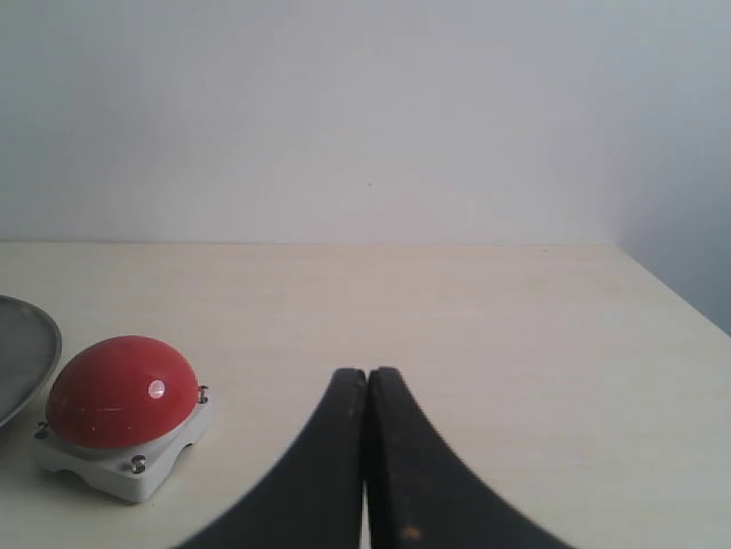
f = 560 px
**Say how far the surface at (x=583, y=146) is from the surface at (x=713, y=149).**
16.3 centimetres

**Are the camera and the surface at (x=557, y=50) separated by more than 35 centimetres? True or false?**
true

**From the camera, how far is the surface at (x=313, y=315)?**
55.8 centimetres

